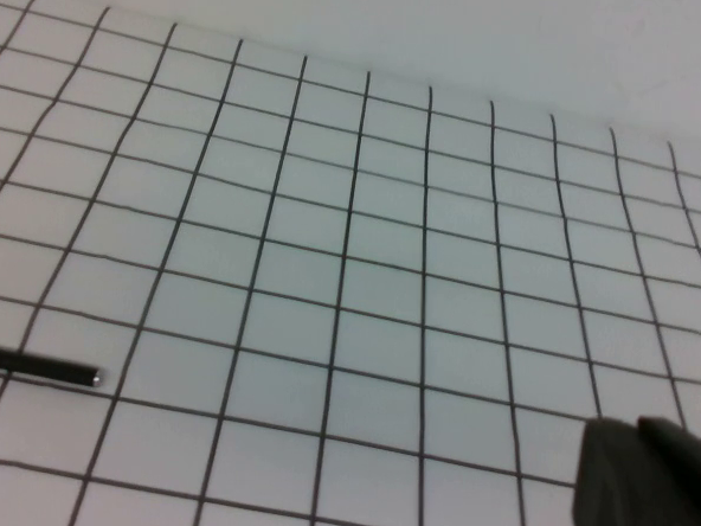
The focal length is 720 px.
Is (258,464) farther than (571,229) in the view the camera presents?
No

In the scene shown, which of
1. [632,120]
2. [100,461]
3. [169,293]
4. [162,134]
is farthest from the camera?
[632,120]

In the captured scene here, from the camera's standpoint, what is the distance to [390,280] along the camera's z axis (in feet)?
1.55

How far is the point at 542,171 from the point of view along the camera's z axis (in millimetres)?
588

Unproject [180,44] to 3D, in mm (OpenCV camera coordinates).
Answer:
(-137, -176, 587)

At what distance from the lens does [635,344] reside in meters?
0.49

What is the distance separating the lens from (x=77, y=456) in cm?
35.1

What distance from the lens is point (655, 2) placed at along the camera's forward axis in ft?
1.82

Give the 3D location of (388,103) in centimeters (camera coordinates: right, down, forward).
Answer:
(3.2, -13.2, 60.0)

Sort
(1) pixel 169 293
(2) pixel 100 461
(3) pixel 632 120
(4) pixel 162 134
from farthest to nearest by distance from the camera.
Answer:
(3) pixel 632 120, (4) pixel 162 134, (1) pixel 169 293, (2) pixel 100 461

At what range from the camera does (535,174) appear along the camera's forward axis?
58.3 cm

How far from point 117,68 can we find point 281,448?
13.06 inches

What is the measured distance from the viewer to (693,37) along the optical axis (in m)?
0.57

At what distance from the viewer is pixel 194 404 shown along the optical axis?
0.38 metres

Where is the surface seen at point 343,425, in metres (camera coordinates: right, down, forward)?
(-0.004, 0.090, 0.395)

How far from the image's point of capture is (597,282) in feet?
1.70

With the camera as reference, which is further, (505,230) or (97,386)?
(505,230)

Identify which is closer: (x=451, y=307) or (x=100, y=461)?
(x=100, y=461)

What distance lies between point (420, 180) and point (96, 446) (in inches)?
11.93

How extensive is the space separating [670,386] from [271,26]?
1.336 ft

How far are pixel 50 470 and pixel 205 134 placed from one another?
0.881ft

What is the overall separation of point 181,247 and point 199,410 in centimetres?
11.6

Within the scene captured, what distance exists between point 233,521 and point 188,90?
0.34 meters
